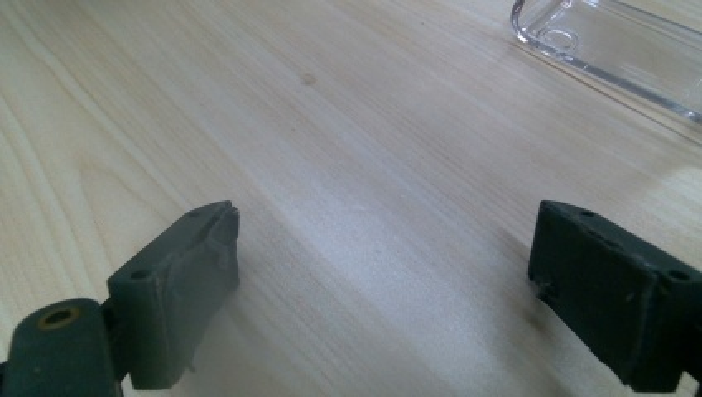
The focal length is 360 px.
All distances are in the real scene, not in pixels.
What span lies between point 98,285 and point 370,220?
7.9 centimetres

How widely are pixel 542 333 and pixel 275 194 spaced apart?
0.277 ft

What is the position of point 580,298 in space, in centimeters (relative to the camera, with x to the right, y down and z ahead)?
(4.7, 2.1, 7.3)

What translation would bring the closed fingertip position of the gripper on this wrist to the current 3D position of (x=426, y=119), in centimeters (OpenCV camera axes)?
(1.8, -3.4, 1.5)

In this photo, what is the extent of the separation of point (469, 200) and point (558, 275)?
0.038 m

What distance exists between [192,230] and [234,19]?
4.81 inches

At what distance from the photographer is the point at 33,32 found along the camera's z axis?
15.7 centimetres

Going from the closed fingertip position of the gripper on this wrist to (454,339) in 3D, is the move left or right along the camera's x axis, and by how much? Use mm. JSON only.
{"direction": "right", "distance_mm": 18}

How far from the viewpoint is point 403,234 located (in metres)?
0.107

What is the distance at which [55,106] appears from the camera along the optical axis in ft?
0.443

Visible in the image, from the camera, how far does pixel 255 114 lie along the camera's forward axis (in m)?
0.130

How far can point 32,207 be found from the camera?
0.373 ft

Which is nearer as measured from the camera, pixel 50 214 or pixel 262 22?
pixel 50 214

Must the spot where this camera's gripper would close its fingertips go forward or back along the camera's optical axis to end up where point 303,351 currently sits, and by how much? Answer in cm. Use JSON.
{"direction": "back", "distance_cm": 2.1}

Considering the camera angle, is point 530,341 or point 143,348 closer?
point 143,348

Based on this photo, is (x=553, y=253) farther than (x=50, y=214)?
No

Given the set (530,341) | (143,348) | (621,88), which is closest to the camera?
(143,348)

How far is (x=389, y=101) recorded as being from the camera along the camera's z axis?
132 mm

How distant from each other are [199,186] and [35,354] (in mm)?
72

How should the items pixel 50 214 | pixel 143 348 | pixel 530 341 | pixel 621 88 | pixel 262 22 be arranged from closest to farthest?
pixel 143 348 < pixel 530 341 < pixel 50 214 < pixel 621 88 < pixel 262 22

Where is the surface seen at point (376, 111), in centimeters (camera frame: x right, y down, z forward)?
(0.9, -3.1, 13.0)

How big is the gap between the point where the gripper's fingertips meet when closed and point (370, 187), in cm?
1.0

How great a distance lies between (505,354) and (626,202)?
0.063 m

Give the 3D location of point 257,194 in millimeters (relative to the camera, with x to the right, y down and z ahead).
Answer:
(-29, -1, 114)

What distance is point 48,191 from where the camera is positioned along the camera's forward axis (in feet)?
0.382

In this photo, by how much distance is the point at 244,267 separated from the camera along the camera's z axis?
0.103 metres

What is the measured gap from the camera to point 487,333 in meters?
0.093
